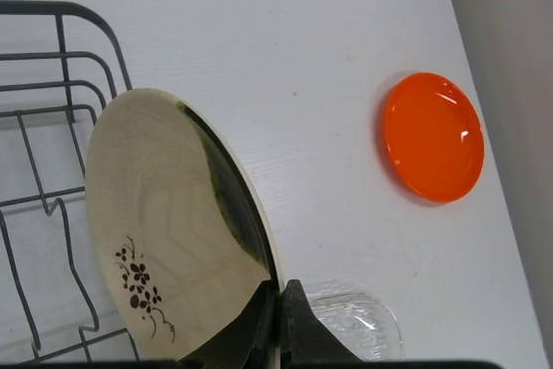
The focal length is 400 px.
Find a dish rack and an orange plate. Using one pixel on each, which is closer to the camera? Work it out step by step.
Dish rack: at (62, 117), depth ≈ 30.5 cm
Orange plate: at (432, 134), depth ≈ 46.2 cm
Depths: 30.5 < 46.2
Closer: dish rack
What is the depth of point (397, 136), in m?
0.438
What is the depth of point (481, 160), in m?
0.482
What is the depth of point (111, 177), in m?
0.199
